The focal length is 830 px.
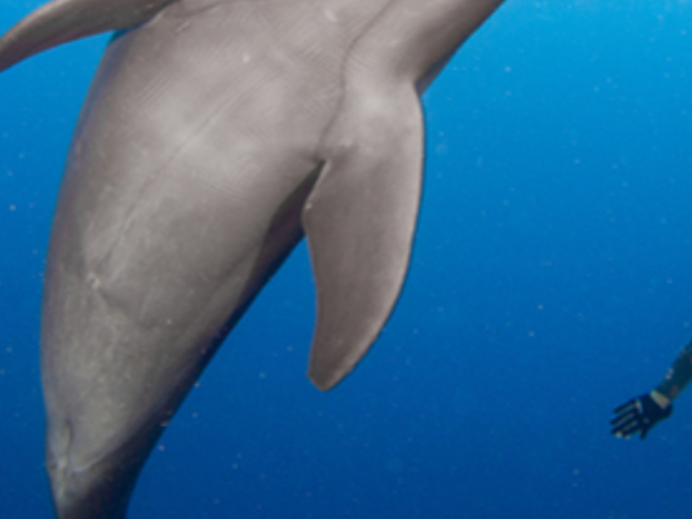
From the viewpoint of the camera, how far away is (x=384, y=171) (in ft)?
9.13

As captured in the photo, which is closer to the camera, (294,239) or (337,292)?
(337,292)

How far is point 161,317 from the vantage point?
3.18 m

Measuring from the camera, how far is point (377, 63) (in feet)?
8.64

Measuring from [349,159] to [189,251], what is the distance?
0.67 m

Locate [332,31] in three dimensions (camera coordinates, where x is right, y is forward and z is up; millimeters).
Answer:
(-33, 2606, 718)

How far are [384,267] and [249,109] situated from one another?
0.69 meters

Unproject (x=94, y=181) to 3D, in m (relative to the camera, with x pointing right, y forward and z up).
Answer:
(-0.87, 3.12, 0.28)

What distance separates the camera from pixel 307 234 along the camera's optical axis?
2967 millimetres

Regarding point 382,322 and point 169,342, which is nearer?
point 382,322

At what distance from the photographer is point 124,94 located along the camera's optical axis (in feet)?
9.85

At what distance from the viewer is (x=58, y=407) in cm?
359

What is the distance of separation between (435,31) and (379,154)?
1.50ft

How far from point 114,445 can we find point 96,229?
96cm

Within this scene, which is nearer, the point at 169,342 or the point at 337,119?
the point at 337,119

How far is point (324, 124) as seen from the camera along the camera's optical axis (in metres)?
2.77

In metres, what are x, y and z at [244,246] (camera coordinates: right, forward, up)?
(-0.34, 3.05, 0.05)

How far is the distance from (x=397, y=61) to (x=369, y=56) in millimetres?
89

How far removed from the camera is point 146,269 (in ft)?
10.2

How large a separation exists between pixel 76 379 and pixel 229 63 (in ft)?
4.74

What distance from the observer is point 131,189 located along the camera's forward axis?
303 centimetres
